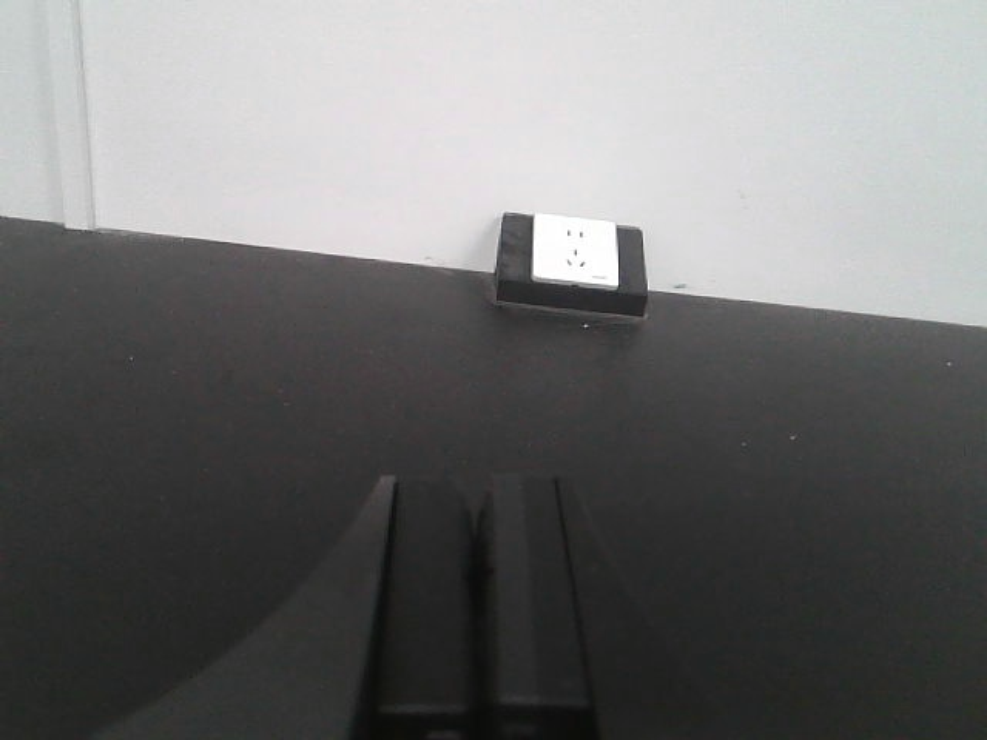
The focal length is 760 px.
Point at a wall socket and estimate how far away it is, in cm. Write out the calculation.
Position in the image: (574, 250)
Opposite edges: (532, 247), (618, 256)
Size in the image = sqrt((618 - 532)^2 + (256 - 247)^2) = 86 px
Real size: about 8.6 cm
Distance from the camera = focal length * real size / size in the image = 760 * 8.6 / 86 = 76.0 cm
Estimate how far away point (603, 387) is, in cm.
58.5
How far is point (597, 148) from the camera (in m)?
0.768
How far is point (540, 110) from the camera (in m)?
0.753
